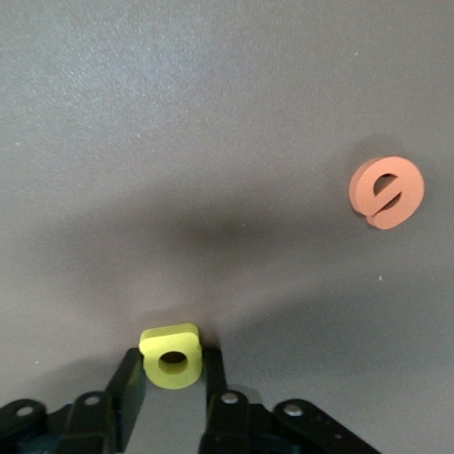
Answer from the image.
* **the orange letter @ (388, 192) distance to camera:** 14 cm
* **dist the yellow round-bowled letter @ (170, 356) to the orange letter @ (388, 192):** 11 cm
